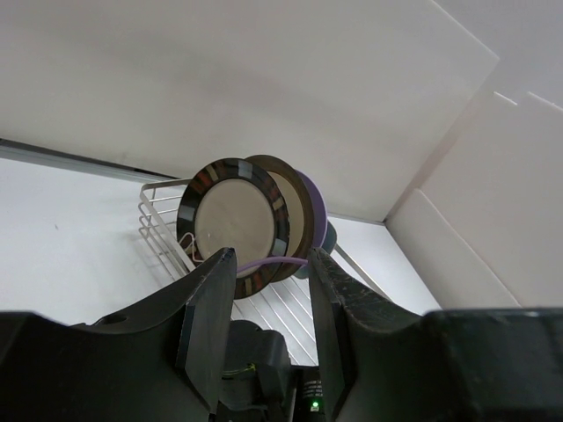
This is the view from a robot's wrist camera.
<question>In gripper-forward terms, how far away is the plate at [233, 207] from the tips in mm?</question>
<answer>about 277 millimeters</answer>
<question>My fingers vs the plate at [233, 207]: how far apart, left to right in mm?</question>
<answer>74 millimeters left</answer>
